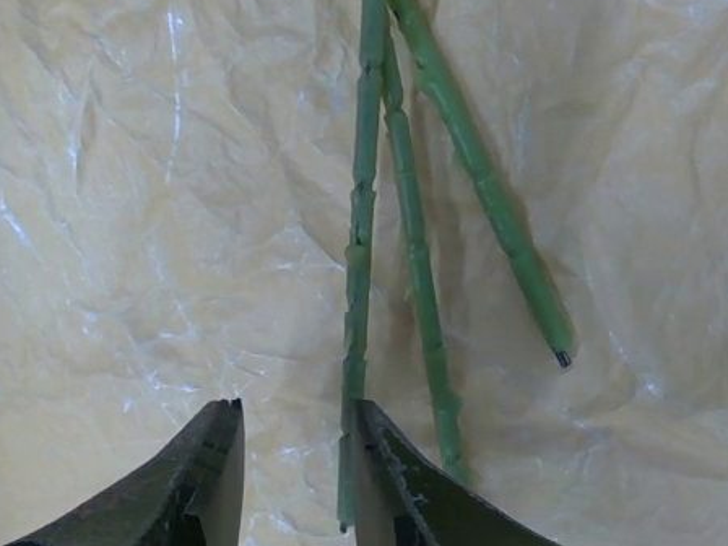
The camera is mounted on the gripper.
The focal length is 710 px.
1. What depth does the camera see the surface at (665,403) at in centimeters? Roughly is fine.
Roughly 14 centimeters
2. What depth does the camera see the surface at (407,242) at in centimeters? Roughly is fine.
Roughly 15 centimeters
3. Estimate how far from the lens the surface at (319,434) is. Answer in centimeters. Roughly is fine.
Roughly 17 centimeters
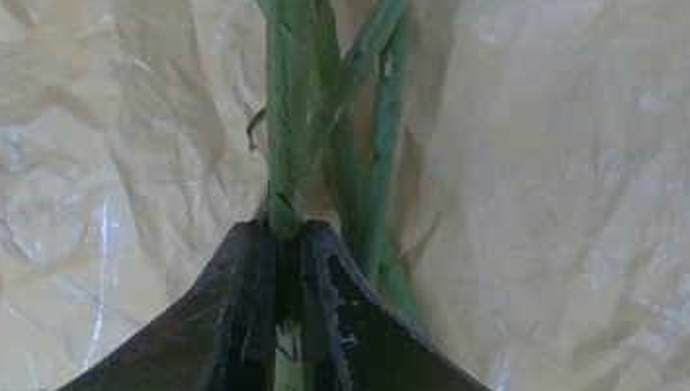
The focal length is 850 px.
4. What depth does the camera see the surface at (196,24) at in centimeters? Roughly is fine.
Roughly 15 centimeters
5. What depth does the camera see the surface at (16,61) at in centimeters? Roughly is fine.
Roughly 16 centimeters
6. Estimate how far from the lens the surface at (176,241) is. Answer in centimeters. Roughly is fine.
Roughly 16 centimeters
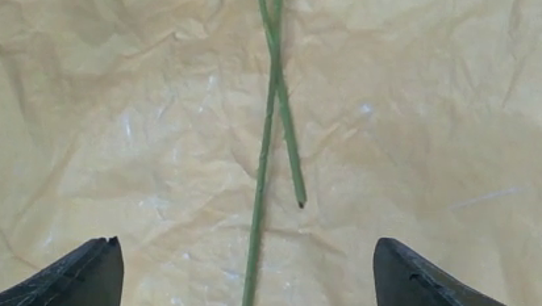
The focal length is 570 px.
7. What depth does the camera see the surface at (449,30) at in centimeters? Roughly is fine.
Roughly 35 centimeters
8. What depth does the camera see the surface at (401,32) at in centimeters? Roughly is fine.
Roughly 36 centimeters
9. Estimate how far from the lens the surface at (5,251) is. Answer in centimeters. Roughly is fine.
Roughly 41 centimeters
